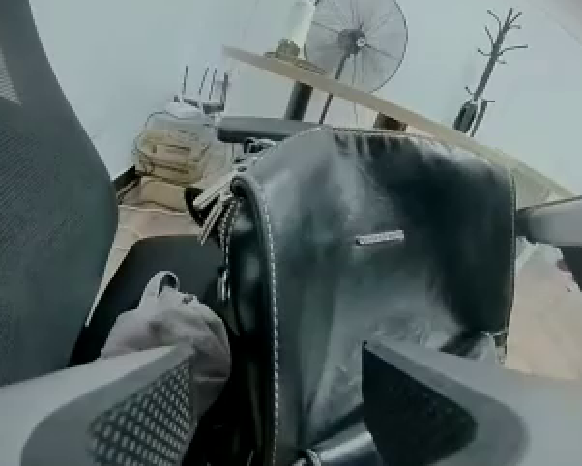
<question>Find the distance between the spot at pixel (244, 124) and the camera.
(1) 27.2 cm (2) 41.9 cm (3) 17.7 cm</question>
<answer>2</answer>
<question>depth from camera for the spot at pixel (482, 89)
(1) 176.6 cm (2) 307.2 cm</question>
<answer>1</answer>
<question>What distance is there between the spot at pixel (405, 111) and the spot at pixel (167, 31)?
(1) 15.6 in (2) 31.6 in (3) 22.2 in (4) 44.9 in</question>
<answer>4</answer>
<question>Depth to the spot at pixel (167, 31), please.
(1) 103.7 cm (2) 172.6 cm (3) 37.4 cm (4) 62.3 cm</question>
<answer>1</answer>
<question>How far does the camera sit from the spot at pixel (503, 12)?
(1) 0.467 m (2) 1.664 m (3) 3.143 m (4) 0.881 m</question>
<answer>2</answer>
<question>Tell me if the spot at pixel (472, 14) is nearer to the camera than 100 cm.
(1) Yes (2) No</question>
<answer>2</answer>
